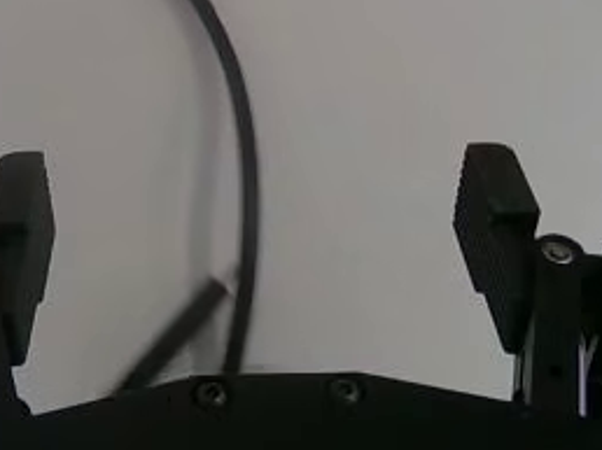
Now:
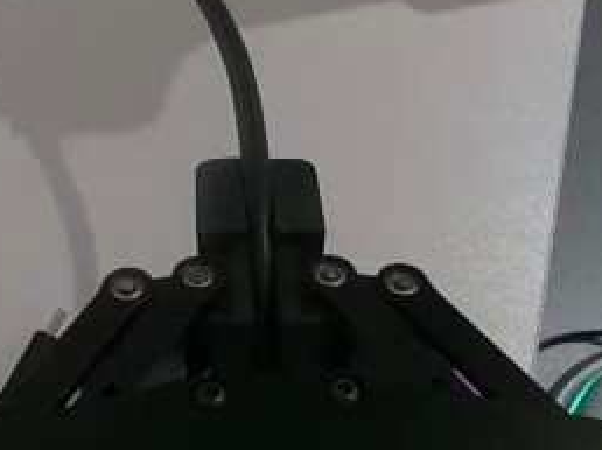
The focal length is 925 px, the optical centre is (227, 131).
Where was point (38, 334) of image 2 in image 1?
[196, 288]
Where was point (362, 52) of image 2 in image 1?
[570, 73]
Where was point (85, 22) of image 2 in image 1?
out of view
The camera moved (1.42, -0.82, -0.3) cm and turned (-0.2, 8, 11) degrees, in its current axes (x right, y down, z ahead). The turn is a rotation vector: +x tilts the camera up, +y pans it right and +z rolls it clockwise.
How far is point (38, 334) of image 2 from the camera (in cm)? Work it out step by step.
In image 1: (196, 288)
Lens distortion: small
With the camera's turn undone = (196, 288) rotated by (0.2, -8, -11) degrees = (97, 302)
Shift in x = 97 - 38 = 59 px
Pixels from centre = 97 - 227 = -130 px
Depth = (focal length × move right - pixels from centre × move ahead) / shift = (925 × 1.42 - (-130) × (-0.3)) / 59 = (1313.5 - 39) / 59 = 1274.5 / 59 = 21.6 cm
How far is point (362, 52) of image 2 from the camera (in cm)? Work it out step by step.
In image 1: (570, 73)
Lens distortion: small
With the camera's turn undone = (570, 73) rotated by (0.2, -8, -11) degrees = (414, 22)
Shift in x = 414 - 362 = 52 px
Pixels from centre = 414 - 227 = 187 px
Depth = (focal length × move right - pixels from centre × move ahead) / shift = (925 × 1.42 - 187 × (-0.3)) / 52 = (1313.5 - (-56.1)) / 52 = 1369.6 / 52 = 26.3 cm
